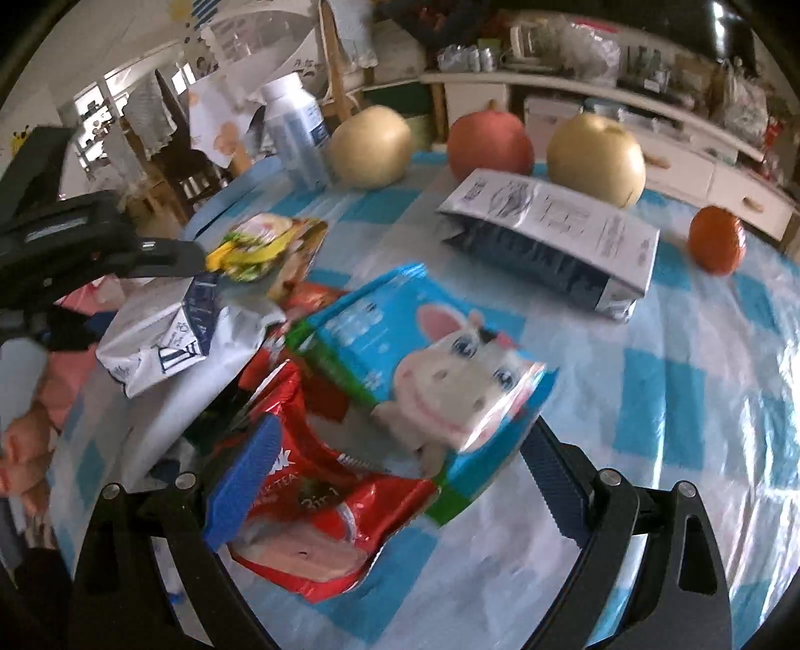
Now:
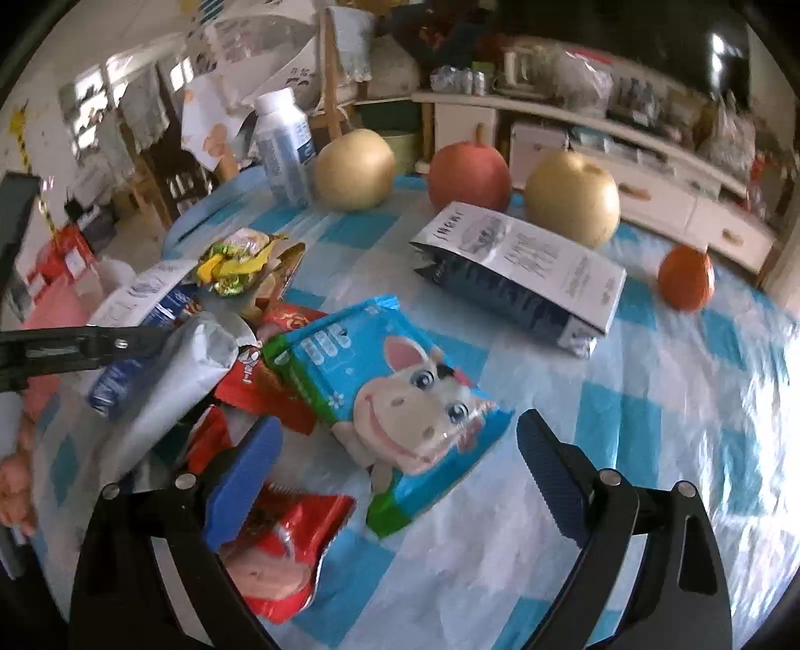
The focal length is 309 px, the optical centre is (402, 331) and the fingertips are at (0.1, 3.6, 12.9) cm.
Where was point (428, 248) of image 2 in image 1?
[454, 216]
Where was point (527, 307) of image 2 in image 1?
[562, 270]
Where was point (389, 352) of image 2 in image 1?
[424, 322]
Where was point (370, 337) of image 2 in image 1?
[401, 309]
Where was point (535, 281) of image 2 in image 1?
[569, 243]
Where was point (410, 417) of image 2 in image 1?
[456, 389]
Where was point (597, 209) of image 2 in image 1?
[623, 170]
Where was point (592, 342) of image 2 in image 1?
[631, 305]
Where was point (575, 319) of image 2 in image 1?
[613, 280]
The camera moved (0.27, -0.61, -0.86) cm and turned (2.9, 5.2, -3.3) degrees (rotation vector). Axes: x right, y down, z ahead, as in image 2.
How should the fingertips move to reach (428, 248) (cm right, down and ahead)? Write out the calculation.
Match in image 1: (454, 216)
Lens distortion: too large to triangulate
Depth by eye ≈ 18.7 cm
Right of the camera ≈ 1.6 cm
Down from the camera ≈ -5.2 cm
From the fingertips = (right, down, depth) - fingertips = (1.6, -5.2, 18.7) - (0.1, 3.6, 12.9) = (1.5, -8.8, 5.8) cm
If I closed now, would that point be between the fingertips? no
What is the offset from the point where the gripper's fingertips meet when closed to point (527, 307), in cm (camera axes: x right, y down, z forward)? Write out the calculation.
Match in image 1: (562, 270)
Lens distortion: too large to triangulate
Depth by eye ≈ 15.5 cm
Right of the camera ≈ 6.7 cm
Down from the camera ≈ -1.3 cm
From the fingertips = (right, down, depth) - fingertips = (6.7, -1.3, 15.5) - (0.1, 3.6, 12.9) = (6.6, -4.9, 2.6) cm
If I closed now, would that point be between the fingertips? no
